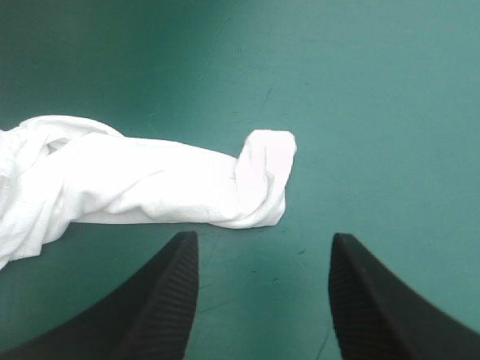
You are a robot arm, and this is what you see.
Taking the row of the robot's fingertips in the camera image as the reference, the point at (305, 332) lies below it.
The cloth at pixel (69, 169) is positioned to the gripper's left.
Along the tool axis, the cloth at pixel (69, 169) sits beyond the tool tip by 21.8 centimeters.
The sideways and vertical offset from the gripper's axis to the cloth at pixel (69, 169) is 16.6 centimeters left and 6.2 centimeters down.
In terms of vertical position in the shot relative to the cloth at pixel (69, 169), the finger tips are further down.
